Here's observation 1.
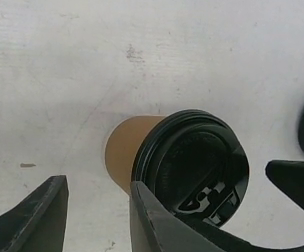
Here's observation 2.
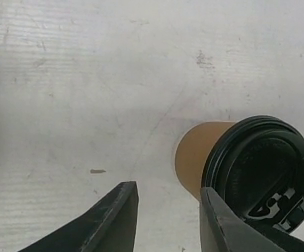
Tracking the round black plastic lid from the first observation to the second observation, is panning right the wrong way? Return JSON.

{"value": "no"}

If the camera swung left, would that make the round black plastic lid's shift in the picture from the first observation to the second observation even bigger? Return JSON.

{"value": "yes"}

